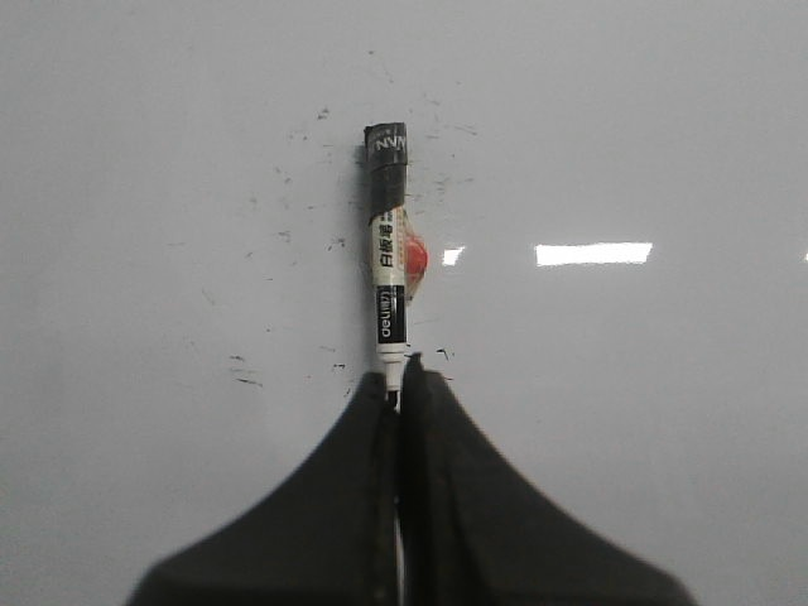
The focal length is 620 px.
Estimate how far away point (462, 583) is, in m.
0.063
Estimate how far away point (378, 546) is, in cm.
6.6
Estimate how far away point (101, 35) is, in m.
0.330
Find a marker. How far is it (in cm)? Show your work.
Position in the image: (385, 139)
Opposite edges: (371, 264), (405, 263)
Apparent size = sqrt((405 - 371)**2 + (264 - 263)**2) = 34 px
Real size ~ 1.7 cm
Depth = focal length * real size / apparent size = 620 * 1.7 / 34 = 31.0 cm
